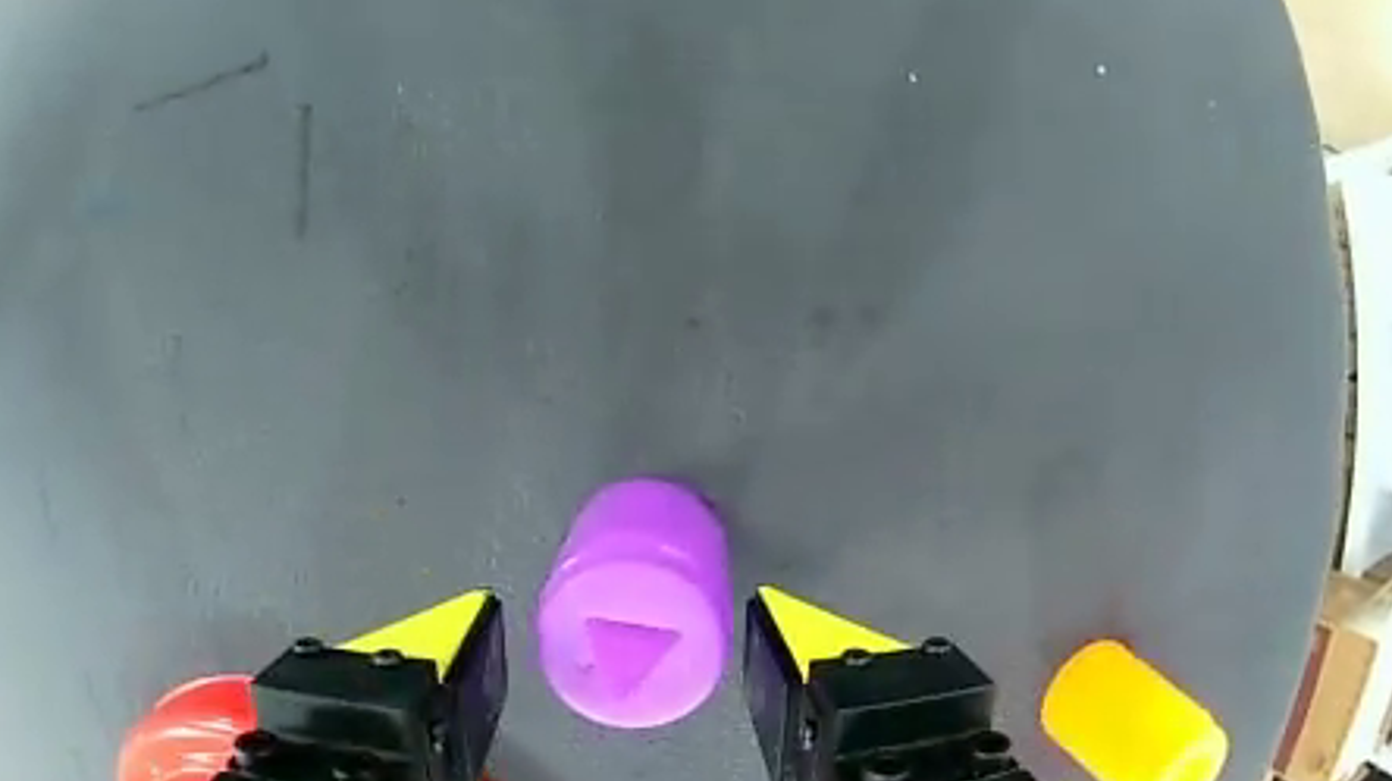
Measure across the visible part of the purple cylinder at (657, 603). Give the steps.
Actual span ≈ 2.9 cm
Edges: (537, 603), (728, 603)
Span in the image = 728 - 537 = 191 px
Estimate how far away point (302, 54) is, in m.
0.14
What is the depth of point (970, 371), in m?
0.13
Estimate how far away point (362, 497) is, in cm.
14.6
